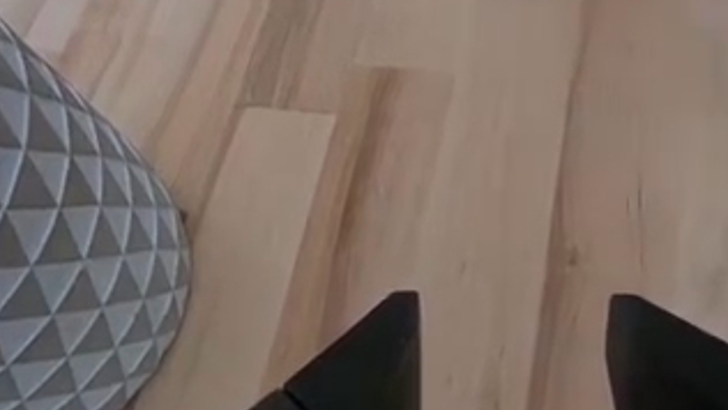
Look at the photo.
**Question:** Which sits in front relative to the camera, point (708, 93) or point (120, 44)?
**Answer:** point (708, 93)

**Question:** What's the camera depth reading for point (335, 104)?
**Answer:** 32 cm

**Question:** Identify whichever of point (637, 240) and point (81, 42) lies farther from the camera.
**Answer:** point (81, 42)

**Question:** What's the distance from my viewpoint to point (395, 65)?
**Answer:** 32 cm

